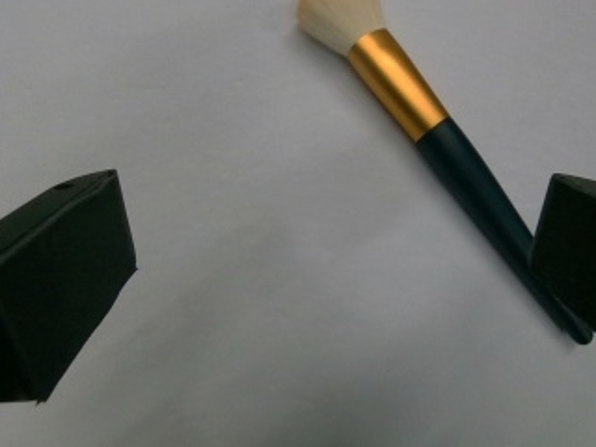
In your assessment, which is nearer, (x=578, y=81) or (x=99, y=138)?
(x=99, y=138)

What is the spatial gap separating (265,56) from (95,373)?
139 mm

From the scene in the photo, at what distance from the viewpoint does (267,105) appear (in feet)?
0.552

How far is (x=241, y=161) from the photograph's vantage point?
162 mm

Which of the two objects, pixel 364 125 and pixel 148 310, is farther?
pixel 364 125

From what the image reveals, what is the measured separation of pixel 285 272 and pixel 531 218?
105mm

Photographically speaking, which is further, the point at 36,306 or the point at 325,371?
the point at 325,371

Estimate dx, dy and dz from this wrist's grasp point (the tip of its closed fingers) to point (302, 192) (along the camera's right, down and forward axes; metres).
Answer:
(-0.006, -0.008, 0.054)

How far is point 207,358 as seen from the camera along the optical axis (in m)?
0.146

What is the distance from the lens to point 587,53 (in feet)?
0.606

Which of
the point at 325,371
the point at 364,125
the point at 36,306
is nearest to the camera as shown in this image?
the point at 36,306

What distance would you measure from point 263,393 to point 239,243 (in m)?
0.055

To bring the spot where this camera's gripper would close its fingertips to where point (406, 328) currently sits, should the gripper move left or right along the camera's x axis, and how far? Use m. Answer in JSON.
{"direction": "right", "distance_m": 0.034}

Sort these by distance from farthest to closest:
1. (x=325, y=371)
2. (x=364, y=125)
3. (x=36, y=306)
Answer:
(x=364, y=125)
(x=325, y=371)
(x=36, y=306)

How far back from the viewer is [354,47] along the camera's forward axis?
0.163 meters

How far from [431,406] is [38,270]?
137 mm

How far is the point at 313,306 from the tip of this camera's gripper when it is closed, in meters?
0.057

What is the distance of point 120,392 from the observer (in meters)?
0.141

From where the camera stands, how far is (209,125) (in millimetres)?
165

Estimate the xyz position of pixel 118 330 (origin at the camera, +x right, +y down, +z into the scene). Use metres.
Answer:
(-0.064, 0.038, 0.146)

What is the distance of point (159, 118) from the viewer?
0.537ft

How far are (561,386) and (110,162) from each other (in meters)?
0.194

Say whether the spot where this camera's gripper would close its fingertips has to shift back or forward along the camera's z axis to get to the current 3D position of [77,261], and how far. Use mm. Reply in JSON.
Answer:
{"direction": "back", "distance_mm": 37}

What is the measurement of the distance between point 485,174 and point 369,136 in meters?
0.048

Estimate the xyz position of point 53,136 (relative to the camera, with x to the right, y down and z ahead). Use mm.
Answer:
(-95, -34, 159)

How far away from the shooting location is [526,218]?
165 mm

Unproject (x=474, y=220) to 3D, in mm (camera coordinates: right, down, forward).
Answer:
(71, -1, 161)
